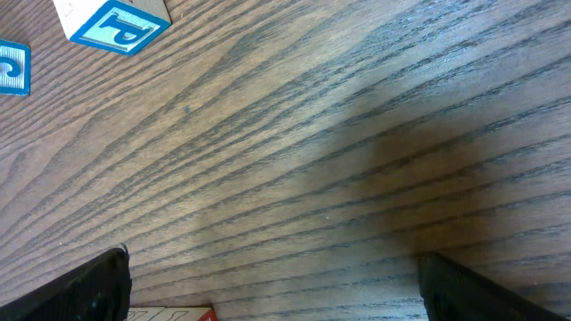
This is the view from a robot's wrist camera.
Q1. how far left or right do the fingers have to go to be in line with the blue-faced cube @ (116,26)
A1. To line the gripper up with the blue-faced cube @ (116,26), it needs to move 68 millimeters left.

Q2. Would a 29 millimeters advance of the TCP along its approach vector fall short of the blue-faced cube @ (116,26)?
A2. Yes

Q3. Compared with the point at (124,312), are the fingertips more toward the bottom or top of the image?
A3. The fingertips are nearer the top of the image than the point at (124,312).

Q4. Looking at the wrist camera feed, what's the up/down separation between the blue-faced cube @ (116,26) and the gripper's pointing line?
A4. The TCP, moving up or down in the tool frame to center on the blue-faced cube @ (116,26), needs to go 72 millimeters up.

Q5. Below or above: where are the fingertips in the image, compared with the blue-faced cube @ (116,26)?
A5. The fingertips appear below the blue-faced cube @ (116,26) in the image.

